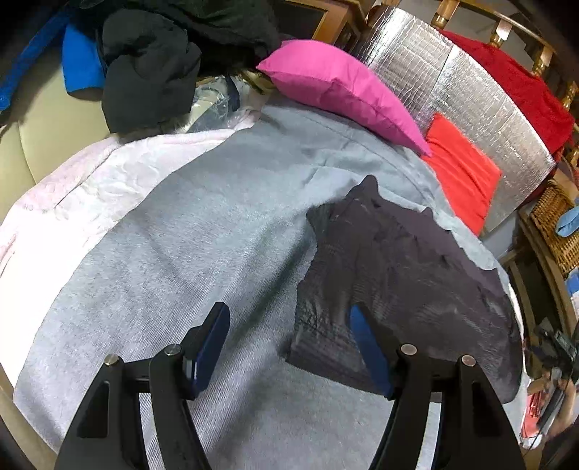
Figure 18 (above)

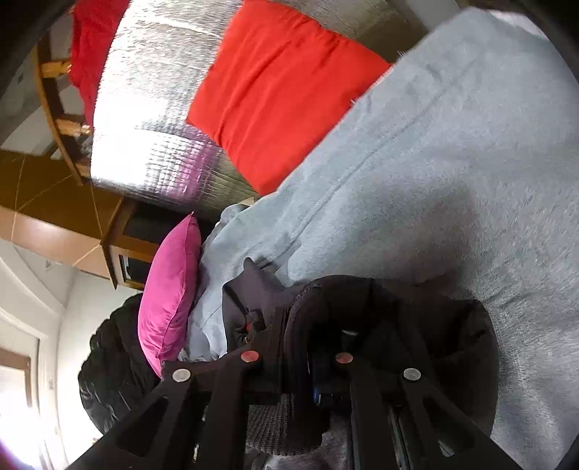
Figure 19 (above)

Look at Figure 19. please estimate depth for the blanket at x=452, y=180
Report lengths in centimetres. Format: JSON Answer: {"answer_cm": 12.6}
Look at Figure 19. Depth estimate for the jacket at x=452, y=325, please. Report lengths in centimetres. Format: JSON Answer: {"answer_cm": 10.6}
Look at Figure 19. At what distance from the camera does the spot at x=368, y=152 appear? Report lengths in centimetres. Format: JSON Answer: {"answer_cm": 20.5}
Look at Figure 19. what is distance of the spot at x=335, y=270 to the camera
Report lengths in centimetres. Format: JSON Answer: {"answer_cm": 21.1}
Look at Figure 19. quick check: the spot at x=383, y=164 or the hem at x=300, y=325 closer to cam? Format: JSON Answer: {"answer": "hem at x=300, y=325"}
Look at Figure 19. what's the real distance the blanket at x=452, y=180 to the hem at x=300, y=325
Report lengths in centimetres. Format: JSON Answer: {"answer_cm": 14.6}
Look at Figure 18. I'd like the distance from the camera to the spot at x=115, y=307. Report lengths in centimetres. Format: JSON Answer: {"answer_cm": 15.2}
